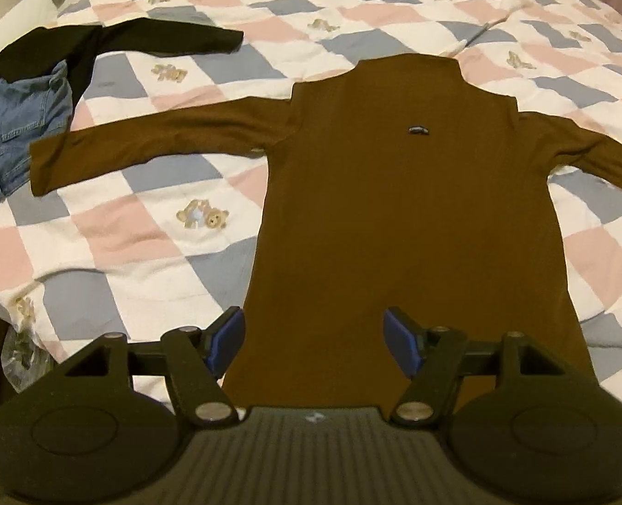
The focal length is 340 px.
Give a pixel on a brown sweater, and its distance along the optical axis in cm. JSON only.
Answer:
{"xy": [409, 222], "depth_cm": 41.5}

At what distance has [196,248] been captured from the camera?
44.4cm

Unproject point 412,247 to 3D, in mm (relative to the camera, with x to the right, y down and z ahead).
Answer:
(121, -5, 399)

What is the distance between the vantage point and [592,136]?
0.452 m

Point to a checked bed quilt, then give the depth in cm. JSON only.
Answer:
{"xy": [147, 231], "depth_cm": 45.3}

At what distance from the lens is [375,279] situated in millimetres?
384

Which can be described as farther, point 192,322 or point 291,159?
point 291,159

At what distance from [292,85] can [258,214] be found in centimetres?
27.6

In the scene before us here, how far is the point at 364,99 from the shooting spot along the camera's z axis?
51.4 centimetres

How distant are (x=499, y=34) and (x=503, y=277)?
23.97 inches

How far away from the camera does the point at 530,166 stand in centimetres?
44.7

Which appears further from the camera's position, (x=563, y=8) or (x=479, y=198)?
(x=563, y=8)

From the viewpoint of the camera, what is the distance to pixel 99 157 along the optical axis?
49.2 centimetres

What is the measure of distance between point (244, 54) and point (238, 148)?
264mm

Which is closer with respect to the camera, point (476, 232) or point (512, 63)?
point (476, 232)

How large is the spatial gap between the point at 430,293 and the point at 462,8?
2.416 feet

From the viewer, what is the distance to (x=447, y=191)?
433mm

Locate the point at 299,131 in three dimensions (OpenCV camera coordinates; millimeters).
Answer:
(-17, -185, 504)

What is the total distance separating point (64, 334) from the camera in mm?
387
